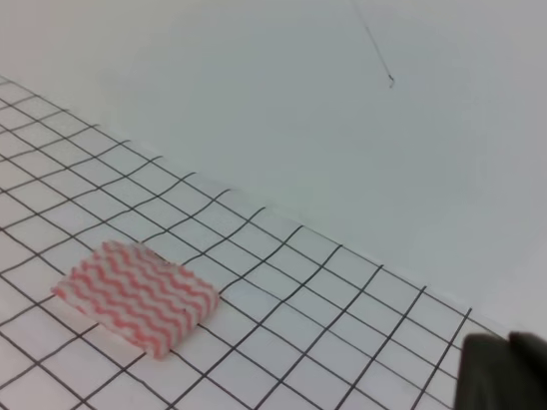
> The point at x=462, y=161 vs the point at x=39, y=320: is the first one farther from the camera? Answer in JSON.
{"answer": true}
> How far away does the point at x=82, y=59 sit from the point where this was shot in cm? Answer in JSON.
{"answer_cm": 74.1}
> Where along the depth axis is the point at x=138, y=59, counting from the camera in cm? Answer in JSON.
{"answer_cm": 70.0}
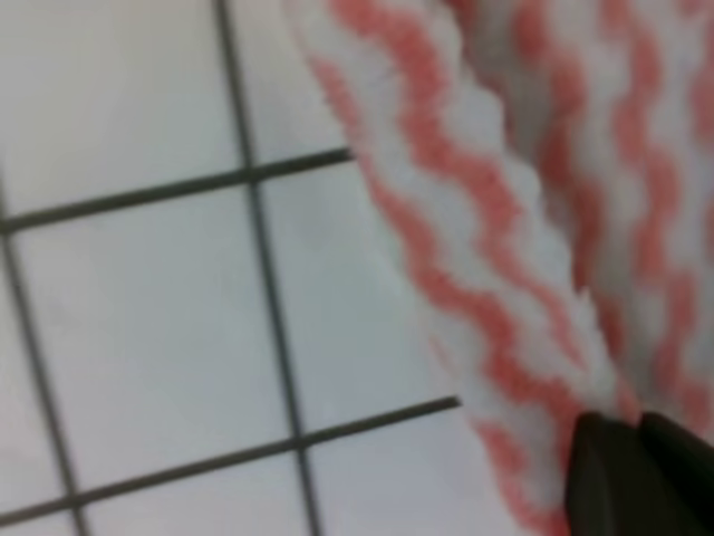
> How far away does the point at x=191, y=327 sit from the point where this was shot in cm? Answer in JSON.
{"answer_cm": 12.0}
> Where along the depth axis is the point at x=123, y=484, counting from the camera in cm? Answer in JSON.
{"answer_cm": 12.5}
